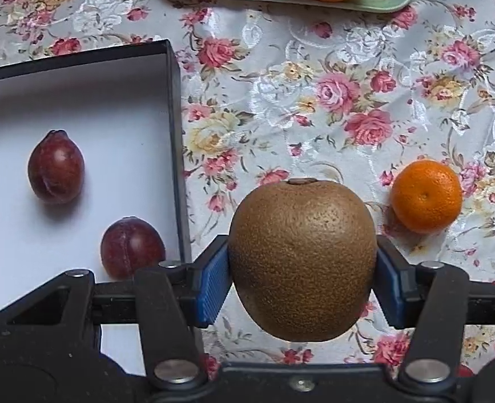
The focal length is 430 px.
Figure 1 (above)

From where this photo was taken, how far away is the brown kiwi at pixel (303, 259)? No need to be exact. 118 mm
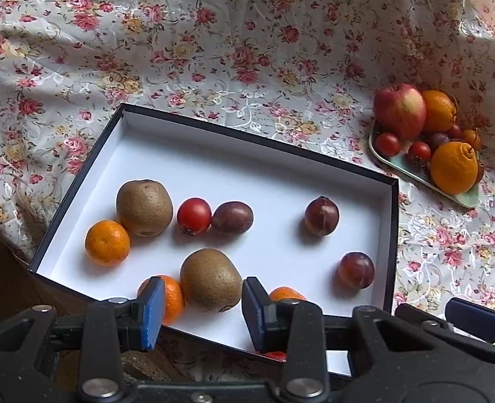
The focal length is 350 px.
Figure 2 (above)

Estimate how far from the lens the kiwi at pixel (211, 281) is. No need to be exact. 275 mm
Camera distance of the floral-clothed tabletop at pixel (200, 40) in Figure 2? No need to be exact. 429 mm
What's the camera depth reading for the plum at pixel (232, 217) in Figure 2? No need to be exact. 321 mm
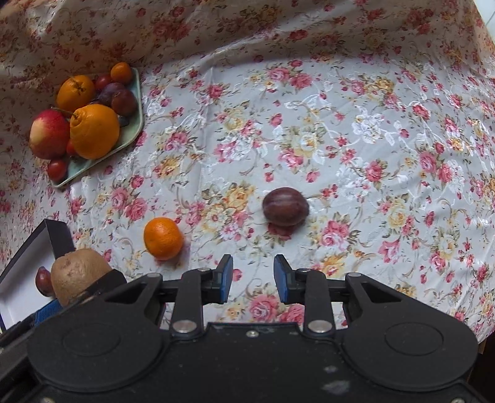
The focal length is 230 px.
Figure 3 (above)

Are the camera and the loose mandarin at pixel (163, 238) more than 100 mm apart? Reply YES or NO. YES
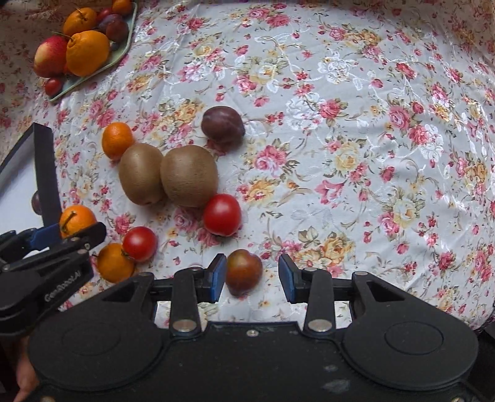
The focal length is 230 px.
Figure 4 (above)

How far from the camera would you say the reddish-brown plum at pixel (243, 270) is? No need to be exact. 184 mm
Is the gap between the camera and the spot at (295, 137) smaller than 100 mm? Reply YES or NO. NO
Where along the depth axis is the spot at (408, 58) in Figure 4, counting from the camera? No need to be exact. 200 mm
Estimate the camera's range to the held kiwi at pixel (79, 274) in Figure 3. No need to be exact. 134 mm
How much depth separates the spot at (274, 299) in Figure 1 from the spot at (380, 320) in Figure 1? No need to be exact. 105 mm
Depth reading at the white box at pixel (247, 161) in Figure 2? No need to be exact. 387 mm
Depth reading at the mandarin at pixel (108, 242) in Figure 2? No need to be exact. 287 mm
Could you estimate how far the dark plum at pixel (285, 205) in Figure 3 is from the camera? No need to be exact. 192 mm
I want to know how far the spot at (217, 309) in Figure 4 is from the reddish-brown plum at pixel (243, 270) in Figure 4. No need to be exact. 53 mm
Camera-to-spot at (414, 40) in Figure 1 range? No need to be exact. 253 mm
